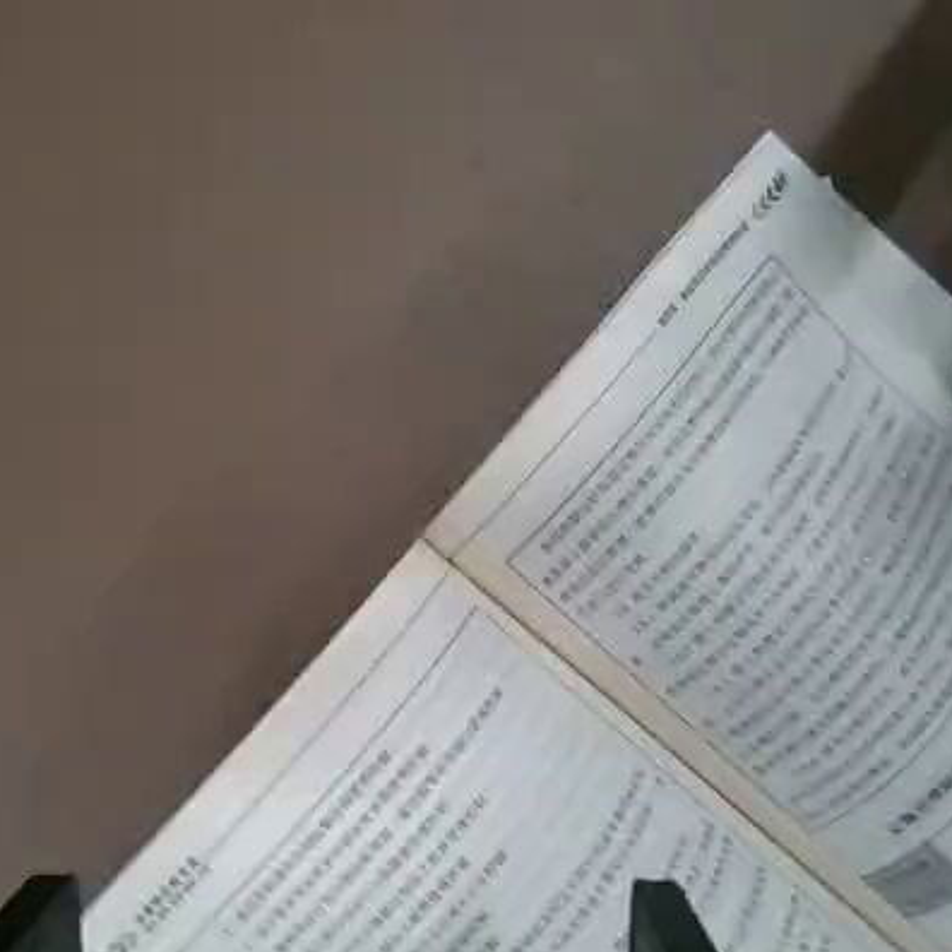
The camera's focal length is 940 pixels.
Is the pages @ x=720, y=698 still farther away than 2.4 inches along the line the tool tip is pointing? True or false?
True

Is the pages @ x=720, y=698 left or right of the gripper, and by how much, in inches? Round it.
It comes to 4 inches to the right.

